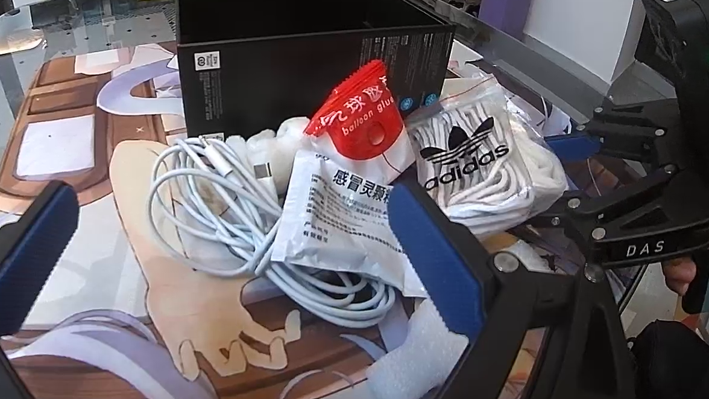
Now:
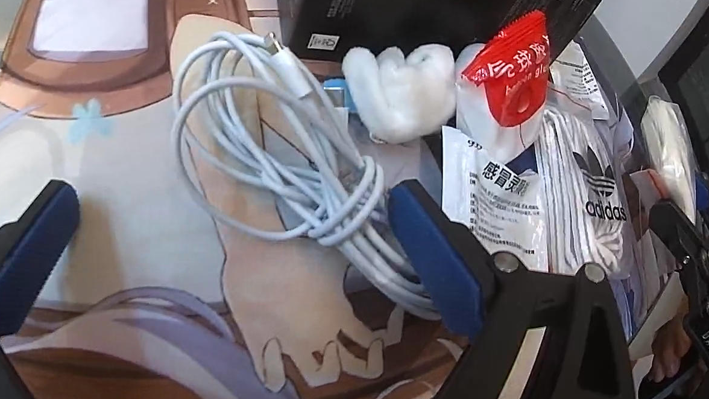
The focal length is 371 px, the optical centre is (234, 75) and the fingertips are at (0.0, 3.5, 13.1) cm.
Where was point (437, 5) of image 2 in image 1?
[293, 86]
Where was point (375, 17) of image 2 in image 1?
[248, 109]
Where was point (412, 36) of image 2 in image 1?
[279, 115]
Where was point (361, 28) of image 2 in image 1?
[241, 120]
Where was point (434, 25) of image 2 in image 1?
[294, 102]
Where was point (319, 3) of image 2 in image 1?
[198, 112]
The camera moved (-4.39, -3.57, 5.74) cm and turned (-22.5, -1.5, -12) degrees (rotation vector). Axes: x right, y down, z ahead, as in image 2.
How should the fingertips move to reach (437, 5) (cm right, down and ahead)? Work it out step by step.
Match in image 1: (293, 86)
Lens distortion: too large to triangulate
Depth by eye ≈ 13.9 cm
Right of the camera ≈ 8.6 cm
Down from the camera ≈ -3.0 cm
Offset = (right, down, depth) − fingertips = (8.6, -3.0, 13.9) − (0.0, 3.5, 13.1) = (8.6, -6.5, 0.8) cm
Between the fingers? no
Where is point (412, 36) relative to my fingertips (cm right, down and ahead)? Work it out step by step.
Match in image 1: (279, 115)
Lens distortion: too large to triangulate
Depth by eye ≈ 15.4 cm
Right of the camera ≈ 8.1 cm
Down from the camera ≈ -1.8 cm
Offset = (right, down, depth) − fingertips = (8.1, -1.8, 15.4) − (0.0, 3.5, 13.1) = (8.1, -5.3, 2.3) cm
Between the fingers? no
